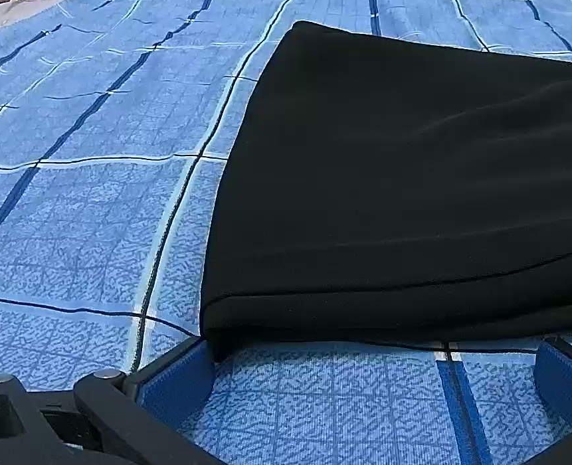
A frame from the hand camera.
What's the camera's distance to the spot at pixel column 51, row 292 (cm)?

Close to 18.0 centimetres.

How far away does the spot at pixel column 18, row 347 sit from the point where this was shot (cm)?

The depth is 15.9 centimetres.

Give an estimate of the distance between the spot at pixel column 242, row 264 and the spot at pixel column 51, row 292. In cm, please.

About 8.3 centimetres.

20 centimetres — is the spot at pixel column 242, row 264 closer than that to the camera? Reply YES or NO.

YES.

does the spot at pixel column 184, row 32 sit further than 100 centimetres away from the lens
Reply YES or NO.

NO.

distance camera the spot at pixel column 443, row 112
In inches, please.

Approximately 9.9 inches.

